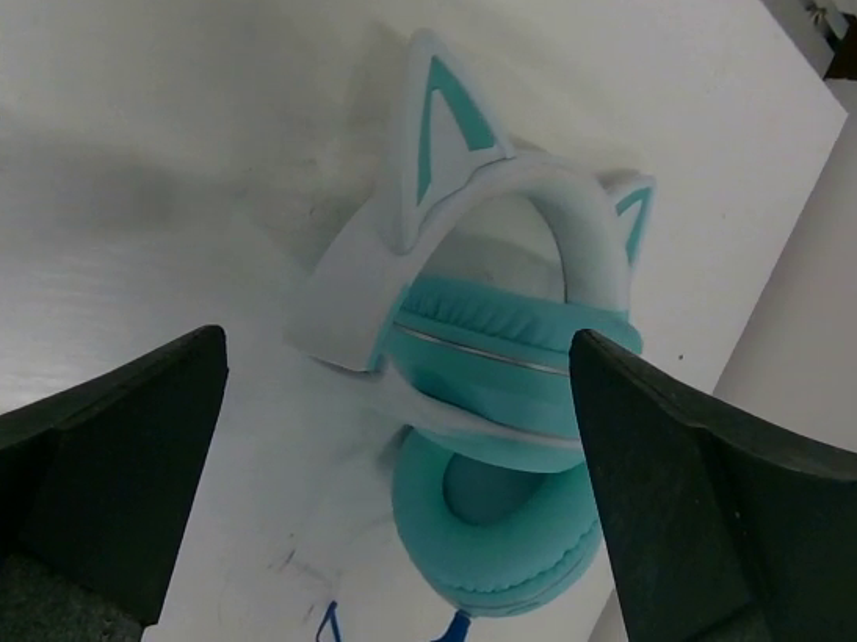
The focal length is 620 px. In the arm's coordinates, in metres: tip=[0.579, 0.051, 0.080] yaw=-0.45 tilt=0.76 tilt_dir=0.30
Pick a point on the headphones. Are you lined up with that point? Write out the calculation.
Headphones: pixel (494, 509)
Spot straight below the gripper: (394, 340)
Error right in the picture ≈ 0.045 m
Error up in the picture ≈ -0.086 m
Picture right, in the arm's axes = (cos(yaw), sin(yaw)) = (cos(-0.45), sin(-0.45)) = (0.900, -0.435)
Picture up, in the arm's axes = (-sin(yaw), cos(yaw)) = (0.435, 0.900)
Move = error right × picture right + error up × picture up = 0.045 × (0.900, -0.435) + (-0.086) × (0.435, 0.900) = (0.003, -0.097) m
Goal = tip + move = (0.579, 0.051) + (0.003, -0.097) = (0.582, -0.046) m
Length of the move = √(0.003² + (-0.097)²) = 0.097 m
Lined up (within 0.02 m)? 0.097 ≥ 0.02, so no
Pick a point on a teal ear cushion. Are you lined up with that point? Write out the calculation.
Teal ear cushion: pixel (505, 567)
Spot straight below the gripper: (394, 340)
Error right in the picture ≈ 0.036 m
Error up in the picture ≈ -0.093 m
Picture right, in the arm's axes = (cos(yaw), sin(yaw)) = (cos(-0.45), sin(-0.45)) = (0.900, -0.435)
Picture up, in the arm's axes = (-sin(yaw), cos(yaw)) = (0.435, 0.900)
Move = error right × picture right + error up × picture up = 0.036 × (0.900, -0.435) + (-0.093) × (0.435, 0.900) = (-0.008, -0.099) m
Goal = tip + move = (0.579, 0.051) + (-0.008, -0.099) = (0.571, -0.048) m
Length of the move = √((-0.008)² + (-0.099)²) = 0.099 m
Lined up (within 0.02 m)? 0.099 ≥ 0.02, so no
